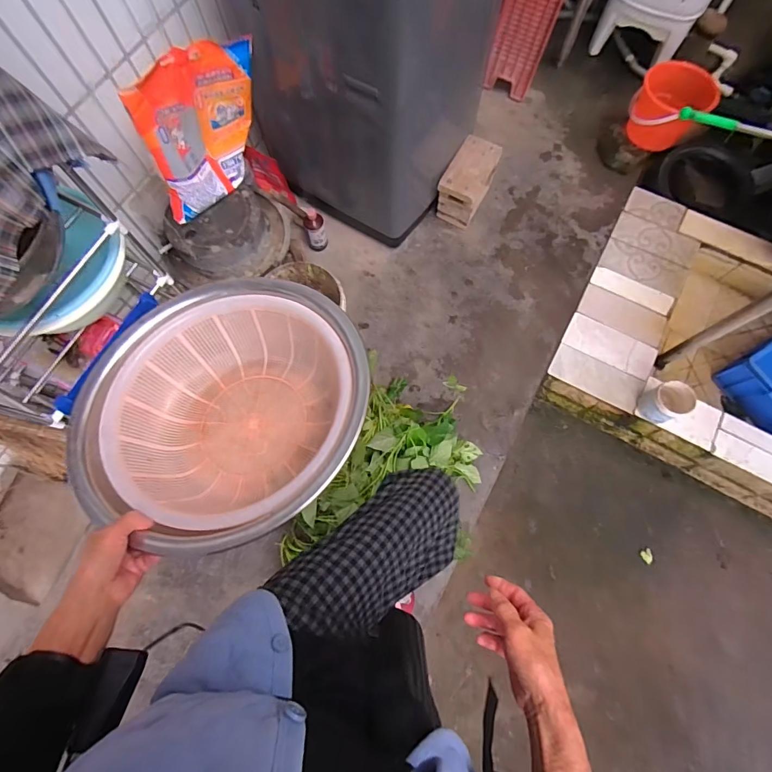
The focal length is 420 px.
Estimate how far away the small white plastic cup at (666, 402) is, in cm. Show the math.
Edge pixels: (636, 410), (697, 399)
Physical size ≈ 18.5 cm
Apparent size = √((697 − 636)² + (410 − 399)²) = 62 px
Depth = focal length × physical size / apparent size = 420 × 18.5 / 62 = 125.3 cm
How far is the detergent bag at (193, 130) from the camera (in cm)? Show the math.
Edge pixels: (188, 44), (187, 222)
Physical size ≈ 45.9 cm
Apparent size = √((188 − 187)² + (222 − 44)²) = 178 px
Depth = focal length × physical size / apparent size = 420 × 45.9 / 178 = 108.3 cm
